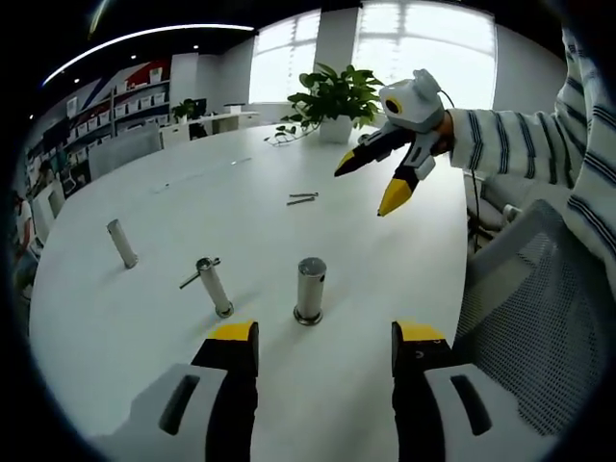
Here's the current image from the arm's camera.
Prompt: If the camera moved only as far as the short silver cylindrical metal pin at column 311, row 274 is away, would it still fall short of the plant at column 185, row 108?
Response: yes

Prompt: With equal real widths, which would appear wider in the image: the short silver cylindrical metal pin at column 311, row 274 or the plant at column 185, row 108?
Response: the short silver cylindrical metal pin

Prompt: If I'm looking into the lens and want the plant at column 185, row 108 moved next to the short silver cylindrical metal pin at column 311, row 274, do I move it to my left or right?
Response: left

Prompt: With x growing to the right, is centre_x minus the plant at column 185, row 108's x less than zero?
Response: no

